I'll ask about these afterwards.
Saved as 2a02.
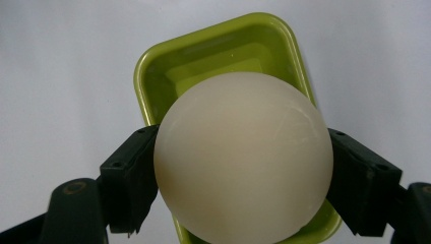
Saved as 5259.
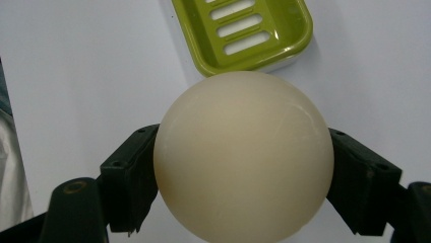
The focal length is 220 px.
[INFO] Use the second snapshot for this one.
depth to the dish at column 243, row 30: 19.2 centimeters
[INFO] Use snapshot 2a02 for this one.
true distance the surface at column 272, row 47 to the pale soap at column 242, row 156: 8.4 centimeters
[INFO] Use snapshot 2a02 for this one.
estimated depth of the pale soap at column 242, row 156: 7.2 centimeters
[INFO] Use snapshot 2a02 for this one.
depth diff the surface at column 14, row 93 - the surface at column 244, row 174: 9.9 centimeters
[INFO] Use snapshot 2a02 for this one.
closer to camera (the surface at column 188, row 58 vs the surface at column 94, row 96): the surface at column 188, row 58
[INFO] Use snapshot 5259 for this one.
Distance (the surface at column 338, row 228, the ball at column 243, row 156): 16.4 centimeters
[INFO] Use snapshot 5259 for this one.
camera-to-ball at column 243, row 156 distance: 7.1 centimeters
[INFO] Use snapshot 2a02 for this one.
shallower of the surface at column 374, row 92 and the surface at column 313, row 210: the surface at column 313, row 210
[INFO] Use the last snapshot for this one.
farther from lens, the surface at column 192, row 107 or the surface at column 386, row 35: the surface at column 386, row 35
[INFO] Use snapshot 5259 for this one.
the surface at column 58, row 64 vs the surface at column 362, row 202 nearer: the surface at column 362, row 202
